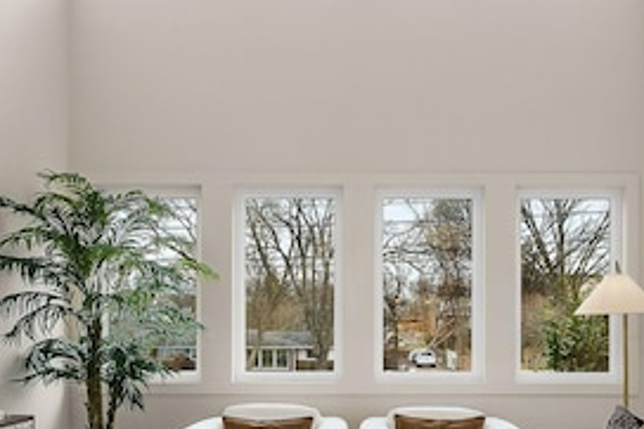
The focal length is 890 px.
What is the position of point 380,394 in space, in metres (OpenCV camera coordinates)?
(0.43, 1.34, 6.50)

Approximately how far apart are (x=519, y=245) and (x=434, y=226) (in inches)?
25.7

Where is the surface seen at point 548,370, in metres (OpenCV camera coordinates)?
(1.70, 1.18, 6.58)

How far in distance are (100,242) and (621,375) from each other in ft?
12.7

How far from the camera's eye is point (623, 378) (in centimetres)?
599

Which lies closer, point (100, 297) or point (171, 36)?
point (100, 297)

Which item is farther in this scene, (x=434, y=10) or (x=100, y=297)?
(x=434, y=10)

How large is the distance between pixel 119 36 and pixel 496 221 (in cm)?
313

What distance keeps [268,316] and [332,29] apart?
7.20ft

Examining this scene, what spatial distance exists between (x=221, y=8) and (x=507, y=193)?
8.33 ft

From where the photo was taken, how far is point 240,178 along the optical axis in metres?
6.70

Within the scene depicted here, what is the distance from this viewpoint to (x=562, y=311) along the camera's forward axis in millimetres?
6657

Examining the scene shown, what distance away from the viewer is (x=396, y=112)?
6722 millimetres

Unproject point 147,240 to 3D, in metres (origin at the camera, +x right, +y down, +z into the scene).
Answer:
(-1.25, 0.20, 6.46)

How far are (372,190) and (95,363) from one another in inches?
94.4

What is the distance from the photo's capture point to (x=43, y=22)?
254 inches

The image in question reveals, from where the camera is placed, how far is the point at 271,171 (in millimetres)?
6697

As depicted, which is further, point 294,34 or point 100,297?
point 294,34

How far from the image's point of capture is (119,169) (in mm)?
6768

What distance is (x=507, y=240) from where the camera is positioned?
6629 mm

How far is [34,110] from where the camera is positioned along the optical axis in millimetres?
6189
